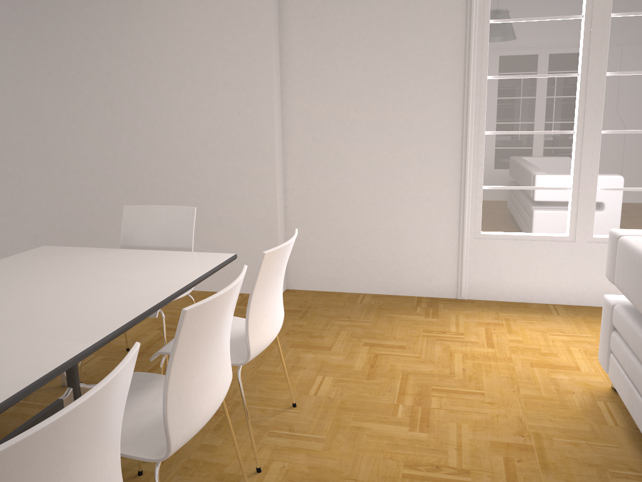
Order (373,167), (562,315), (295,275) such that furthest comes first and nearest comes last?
1. (295,275)
2. (373,167)
3. (562,315)

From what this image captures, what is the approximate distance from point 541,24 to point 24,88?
4.19m

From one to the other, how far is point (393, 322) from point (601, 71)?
2.28m

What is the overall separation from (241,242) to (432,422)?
2.40 m

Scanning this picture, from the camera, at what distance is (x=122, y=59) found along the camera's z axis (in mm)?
4495

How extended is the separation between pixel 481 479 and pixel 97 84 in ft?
13.4

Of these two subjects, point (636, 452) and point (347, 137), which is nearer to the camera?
point (636, 452)

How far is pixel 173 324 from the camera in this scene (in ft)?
13.0

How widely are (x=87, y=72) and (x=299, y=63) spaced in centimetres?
178

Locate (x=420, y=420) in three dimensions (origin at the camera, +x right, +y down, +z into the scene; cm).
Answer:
(48, 92, 266)

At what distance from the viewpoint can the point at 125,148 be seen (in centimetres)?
464

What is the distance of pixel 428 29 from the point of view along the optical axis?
13.4 feet

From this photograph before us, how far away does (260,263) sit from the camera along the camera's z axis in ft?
7.06

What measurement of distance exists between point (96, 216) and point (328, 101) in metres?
2.25

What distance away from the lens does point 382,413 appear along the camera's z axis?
274 centimetres

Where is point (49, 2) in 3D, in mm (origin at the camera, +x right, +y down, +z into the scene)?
(-2222, -1855, 4544)

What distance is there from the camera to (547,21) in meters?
3.95

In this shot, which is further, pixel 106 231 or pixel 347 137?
pixel 106 231

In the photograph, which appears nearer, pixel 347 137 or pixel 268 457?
pixel 268 457

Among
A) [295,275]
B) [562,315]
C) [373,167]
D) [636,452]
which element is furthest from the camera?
[295,275]

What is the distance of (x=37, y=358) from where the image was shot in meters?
1.70

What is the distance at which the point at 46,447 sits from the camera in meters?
0.98

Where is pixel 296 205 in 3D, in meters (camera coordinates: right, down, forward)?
(-0.20, -0.20, 4.59)
